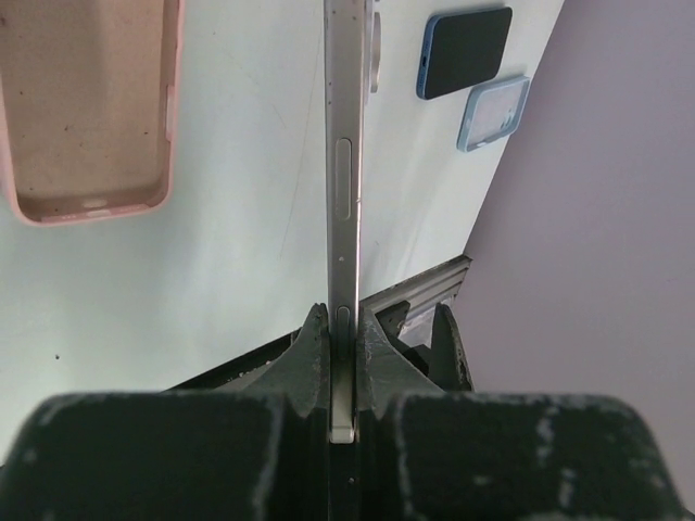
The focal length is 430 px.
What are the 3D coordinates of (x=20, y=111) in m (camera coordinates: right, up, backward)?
(-0.139, 0.061, -0.177)

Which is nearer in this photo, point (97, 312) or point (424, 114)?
point (97, 312)

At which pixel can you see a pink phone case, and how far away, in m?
(87, 109), 0.195 m

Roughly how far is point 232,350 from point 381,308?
240mm

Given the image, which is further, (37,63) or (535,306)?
(535,306)

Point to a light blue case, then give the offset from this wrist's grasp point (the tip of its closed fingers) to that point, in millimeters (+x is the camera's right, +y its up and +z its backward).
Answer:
[492,112], offset (178, 195, -367)

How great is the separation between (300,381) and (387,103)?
328 mm

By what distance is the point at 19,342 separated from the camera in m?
0.22

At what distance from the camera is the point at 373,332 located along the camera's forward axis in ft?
0.36

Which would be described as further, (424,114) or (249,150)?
(424,114)

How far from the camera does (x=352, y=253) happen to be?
101 millimetres

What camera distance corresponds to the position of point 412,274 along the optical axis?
0.59 meters

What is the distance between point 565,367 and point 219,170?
0.65 meters

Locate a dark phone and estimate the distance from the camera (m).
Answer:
(465,49), 0.400 m

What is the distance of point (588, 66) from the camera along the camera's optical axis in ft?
1.87

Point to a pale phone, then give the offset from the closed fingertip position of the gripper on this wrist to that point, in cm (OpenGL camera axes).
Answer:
[343, 163], offset (0.1, 3.8, 5.7)

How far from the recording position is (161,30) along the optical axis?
202 mm

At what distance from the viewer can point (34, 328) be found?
225 mm

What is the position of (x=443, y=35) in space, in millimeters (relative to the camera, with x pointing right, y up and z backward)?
(83, 193, -367)

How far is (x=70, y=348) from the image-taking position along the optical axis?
0.809 feet

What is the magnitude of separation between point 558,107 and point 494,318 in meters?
0.36

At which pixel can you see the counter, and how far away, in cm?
(217, 282), 31.3 cm
